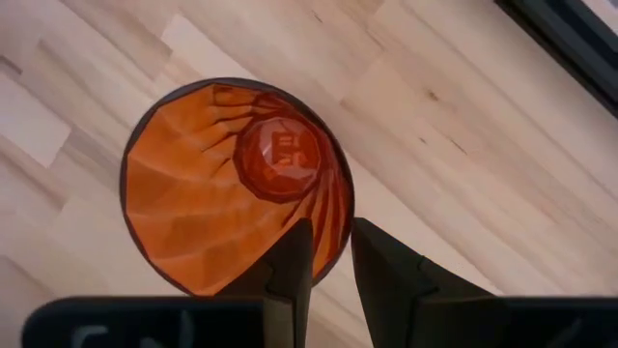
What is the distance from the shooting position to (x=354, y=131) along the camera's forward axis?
222 millimetres

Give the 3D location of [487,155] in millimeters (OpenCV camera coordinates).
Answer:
(126, -15, 217)

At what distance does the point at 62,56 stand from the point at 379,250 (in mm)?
272

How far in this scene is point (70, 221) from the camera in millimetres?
258

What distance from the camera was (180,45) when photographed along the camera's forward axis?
220 mm

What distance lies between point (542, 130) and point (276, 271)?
22.6 cm

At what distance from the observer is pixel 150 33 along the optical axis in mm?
220

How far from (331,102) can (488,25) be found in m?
0.112

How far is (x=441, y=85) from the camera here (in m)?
0.210

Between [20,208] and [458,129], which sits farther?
[20,208]

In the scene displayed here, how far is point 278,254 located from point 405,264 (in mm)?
30

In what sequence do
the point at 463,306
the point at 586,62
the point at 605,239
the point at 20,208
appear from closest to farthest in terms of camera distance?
the point at 463,306 < the point at 586,62 < the point at 605,239 < the point at 20,208

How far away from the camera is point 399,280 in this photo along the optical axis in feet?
0.230

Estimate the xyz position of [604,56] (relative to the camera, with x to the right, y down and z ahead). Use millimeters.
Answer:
(178, -72, 185)

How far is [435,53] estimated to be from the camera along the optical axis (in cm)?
20.6

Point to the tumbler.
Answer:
(232, 184)

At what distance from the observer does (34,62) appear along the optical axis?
232 millimetres

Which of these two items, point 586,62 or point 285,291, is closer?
point 285,291
